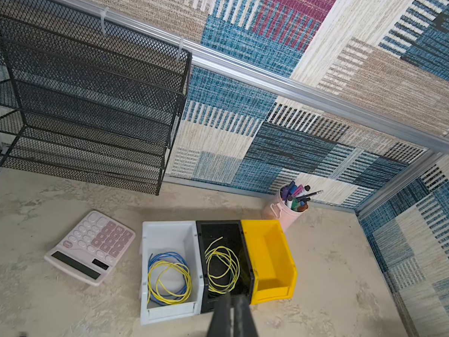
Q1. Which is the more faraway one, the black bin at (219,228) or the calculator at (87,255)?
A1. black bin

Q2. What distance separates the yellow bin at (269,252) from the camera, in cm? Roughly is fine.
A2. 72

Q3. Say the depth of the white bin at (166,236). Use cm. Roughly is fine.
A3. 60

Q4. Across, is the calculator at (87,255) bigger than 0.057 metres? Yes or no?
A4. Yes.

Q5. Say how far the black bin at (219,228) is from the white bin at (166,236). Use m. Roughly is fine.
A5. 0.13

